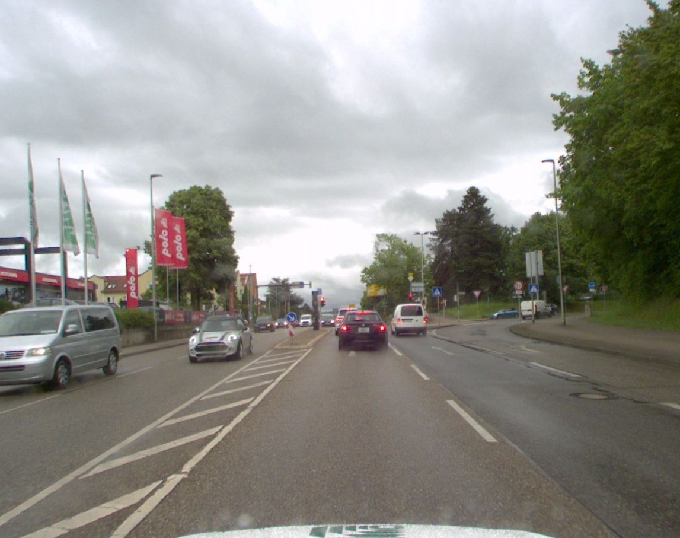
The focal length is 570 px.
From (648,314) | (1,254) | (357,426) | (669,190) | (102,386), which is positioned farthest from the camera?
(1,254)

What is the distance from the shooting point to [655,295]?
116 feet

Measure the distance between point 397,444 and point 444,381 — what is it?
221 inches

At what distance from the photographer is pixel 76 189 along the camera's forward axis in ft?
95.4

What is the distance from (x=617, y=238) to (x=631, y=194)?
1159 centimetres

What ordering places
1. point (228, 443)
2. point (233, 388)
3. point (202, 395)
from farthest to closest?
point (233, 388) → point (202, 395) → point (228, 443)

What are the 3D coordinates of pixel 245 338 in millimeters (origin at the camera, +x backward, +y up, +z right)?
(-19864, -2414, -3267)

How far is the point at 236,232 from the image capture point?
73.4 meters

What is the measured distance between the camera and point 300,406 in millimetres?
9146

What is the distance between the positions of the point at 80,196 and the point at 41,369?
60.3 feet

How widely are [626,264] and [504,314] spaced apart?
34988mm

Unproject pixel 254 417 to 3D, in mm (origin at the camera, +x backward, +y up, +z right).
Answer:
(-8080, -2098, -1209)

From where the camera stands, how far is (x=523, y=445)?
605 centimetres

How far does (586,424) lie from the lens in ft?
23.2

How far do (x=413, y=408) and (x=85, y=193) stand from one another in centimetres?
2608

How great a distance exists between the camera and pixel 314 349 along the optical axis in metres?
21.8

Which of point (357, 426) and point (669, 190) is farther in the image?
point (669, 190)

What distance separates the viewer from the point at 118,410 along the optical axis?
9.40m

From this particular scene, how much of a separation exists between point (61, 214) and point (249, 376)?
1797cm

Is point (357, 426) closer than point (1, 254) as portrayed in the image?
Yes

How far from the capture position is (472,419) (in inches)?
301

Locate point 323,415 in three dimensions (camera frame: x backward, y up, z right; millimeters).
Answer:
(-8056, -2066, -225)
